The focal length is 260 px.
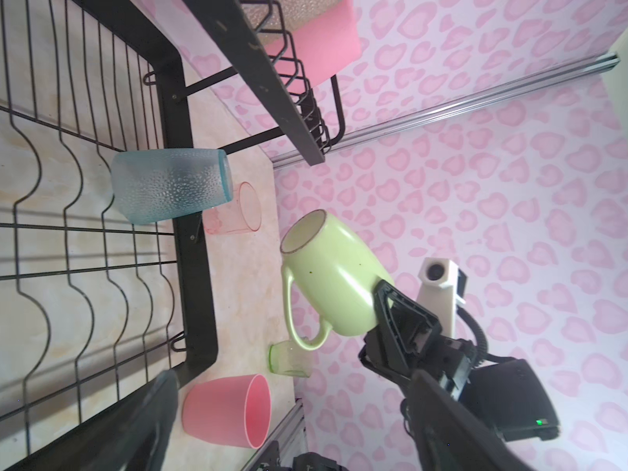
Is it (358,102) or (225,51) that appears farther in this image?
(358,102)

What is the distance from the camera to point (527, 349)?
712 millimetres

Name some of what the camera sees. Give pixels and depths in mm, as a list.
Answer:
- teal cup (168, 185): 267 mm
- small green cup (289, 358): 605 mm
- orange cup (238, 208): 416 mm

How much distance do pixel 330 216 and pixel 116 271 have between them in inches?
9.74

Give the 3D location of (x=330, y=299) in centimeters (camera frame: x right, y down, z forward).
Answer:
(1.3, 5.5, 24.2)

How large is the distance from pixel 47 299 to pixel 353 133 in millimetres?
842

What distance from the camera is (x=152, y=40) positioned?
1.086ft

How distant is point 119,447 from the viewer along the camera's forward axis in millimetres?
60

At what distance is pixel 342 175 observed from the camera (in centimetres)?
90.0

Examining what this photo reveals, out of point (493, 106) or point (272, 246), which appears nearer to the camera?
point (272, 246)

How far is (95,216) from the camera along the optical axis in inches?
10.39

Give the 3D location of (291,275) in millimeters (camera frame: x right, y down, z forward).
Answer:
(-23, 36, 249)

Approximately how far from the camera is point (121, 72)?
0.33 m

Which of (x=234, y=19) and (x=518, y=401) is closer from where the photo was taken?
(x=234, y=19)

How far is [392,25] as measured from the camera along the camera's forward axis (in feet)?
1.87

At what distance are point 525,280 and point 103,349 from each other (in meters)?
0.90

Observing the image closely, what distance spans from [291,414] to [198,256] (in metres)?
0.54

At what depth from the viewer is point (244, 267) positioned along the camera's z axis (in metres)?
0.58
